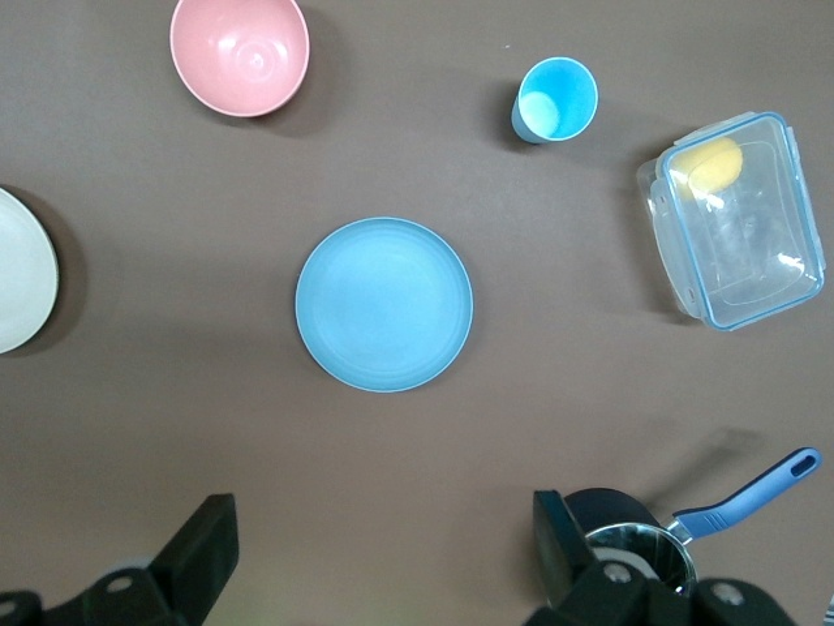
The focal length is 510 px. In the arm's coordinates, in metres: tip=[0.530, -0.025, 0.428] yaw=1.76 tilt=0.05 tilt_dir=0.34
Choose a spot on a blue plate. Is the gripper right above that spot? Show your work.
Blue plate: pixel (382, 303)
Where the gripper would land: (404, 307)
Error right in the image ≈ -0.026 m
Error up in the image ≈ 0.005 m
Image right, in the arm's axes = (cos(yaw), sin(yaw)) = (cos(1.76), sin(1.76)) = (-0.188, 0.982)
Image up, in the arm's axes = (-sin(yaw), cos(yaw)) = (-0.982, -0.188)
Move = error right × image right + error up × image up = -0.026 × (-0.188, 0.982) + 0.005 × (-0.982, -0.188) = (0.000, -0.026) m
Target = tip + move = (0.530, -0.025) + (0.000, -0.026) = (0.530, -0.051) m
Length of the move = √(0.000² + (-0.026)²) = 0.026 m
Lined up (within 0.02 m)? 0.026 ≥ 0.02, so no
